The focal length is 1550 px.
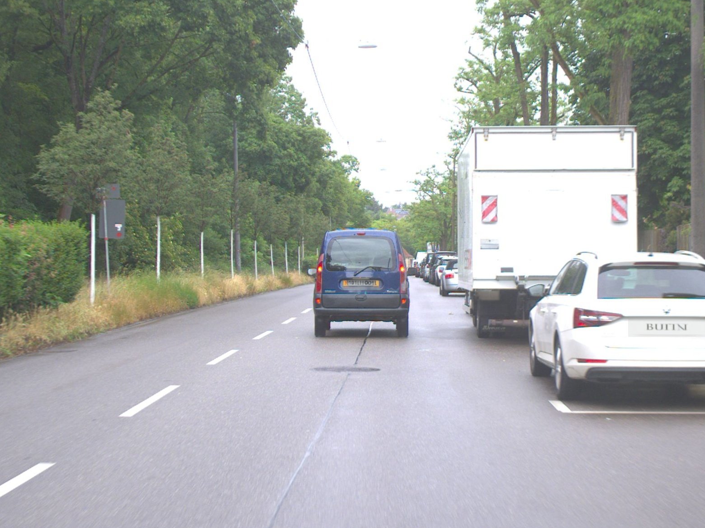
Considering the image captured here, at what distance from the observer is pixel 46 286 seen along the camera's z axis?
25465 mm

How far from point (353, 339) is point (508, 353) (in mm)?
3941

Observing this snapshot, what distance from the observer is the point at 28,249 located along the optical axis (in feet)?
80.4

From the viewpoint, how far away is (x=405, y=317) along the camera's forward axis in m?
25.5

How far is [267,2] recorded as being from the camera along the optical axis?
184 feet

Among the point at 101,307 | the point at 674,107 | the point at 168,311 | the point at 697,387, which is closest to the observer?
the point at 697,387

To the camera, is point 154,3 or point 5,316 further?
point 154,3

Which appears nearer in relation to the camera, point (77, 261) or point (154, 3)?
point (77, 261)

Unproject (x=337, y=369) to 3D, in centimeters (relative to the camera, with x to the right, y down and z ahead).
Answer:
(-18, 129, 1904)

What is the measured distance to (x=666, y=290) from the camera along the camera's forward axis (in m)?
14.3

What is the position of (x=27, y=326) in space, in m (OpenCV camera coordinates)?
(-5.12, 0.99, 24.39)

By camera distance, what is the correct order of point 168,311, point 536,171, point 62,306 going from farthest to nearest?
1. point 168,311
2. point 62,306
3. point 536,171

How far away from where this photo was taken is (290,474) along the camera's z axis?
10.5 metres

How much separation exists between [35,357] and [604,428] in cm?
1187

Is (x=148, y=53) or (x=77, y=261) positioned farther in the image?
(x=148, y=53)

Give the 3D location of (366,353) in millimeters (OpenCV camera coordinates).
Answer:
(194, 1247, 21623)

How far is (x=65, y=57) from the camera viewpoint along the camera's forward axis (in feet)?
221

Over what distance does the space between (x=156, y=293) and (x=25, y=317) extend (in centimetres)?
1112

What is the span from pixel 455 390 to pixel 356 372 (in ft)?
8.34

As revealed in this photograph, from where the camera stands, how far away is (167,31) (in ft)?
169

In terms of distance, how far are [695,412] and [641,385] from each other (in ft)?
1.83

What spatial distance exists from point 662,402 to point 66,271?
14.4 metres

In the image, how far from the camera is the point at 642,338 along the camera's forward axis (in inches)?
566
